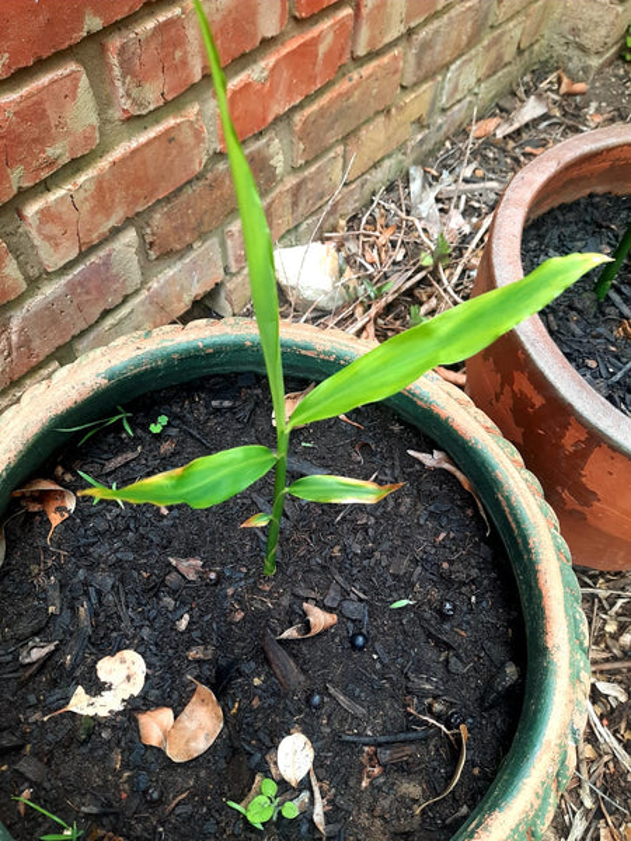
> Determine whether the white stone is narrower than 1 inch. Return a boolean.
False
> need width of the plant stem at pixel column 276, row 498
~0.2 inches
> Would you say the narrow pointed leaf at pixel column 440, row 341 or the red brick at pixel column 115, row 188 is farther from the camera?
The red brick
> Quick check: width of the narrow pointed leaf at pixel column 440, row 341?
~0.9 inches
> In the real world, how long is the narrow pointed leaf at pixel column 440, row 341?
~7.2 inches
